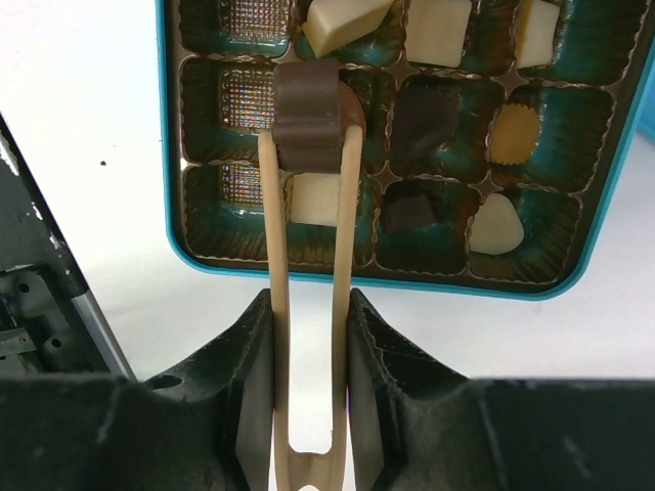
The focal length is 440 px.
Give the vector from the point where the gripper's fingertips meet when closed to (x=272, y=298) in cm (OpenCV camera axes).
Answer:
(-1.0, -0.2, -2.4)

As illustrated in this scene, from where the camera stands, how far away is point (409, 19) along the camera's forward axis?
184 millimetres

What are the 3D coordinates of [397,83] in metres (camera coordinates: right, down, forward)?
(0.029, -0.068, 0.186)

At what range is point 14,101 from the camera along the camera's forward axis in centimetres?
22.4

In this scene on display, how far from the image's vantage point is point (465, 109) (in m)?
0.19

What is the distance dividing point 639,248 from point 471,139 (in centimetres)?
13.5

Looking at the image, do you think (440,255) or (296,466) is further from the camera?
(440,255)

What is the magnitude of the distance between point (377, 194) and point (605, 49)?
10.4cm

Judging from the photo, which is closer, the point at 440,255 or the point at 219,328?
the point at 440,255

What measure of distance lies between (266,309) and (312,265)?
0.257 ft

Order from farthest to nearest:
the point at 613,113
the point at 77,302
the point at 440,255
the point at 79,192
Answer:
the point at 77,302 > the point at 79,192 > the point at 440,255 > the point at 613,113

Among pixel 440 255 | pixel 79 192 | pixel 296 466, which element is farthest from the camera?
pixel 79 192

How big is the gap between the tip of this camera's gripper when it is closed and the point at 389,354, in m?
0.06

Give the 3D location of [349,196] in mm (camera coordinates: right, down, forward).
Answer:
(6, -13, 116)

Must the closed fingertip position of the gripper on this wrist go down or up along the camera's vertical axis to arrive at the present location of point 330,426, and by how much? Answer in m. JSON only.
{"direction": "down", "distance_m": 0.107}

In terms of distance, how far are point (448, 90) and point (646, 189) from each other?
13.4 cm

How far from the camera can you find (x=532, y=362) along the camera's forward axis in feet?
0.93

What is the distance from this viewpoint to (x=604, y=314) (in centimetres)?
26.8

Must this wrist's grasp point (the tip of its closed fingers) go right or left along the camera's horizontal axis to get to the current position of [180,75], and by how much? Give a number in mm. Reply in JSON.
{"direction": "left", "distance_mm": 50}

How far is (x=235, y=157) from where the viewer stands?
0.20m

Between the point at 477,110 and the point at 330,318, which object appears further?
the point at 330,318

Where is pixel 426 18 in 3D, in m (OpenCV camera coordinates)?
(0.041, -0.095, 0.186)

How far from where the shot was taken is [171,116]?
17.1 centimetres

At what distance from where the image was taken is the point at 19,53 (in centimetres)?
21.5

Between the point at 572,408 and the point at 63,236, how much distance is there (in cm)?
28.0

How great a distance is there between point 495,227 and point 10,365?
30.6 centimetres

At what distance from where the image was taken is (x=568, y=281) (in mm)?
197
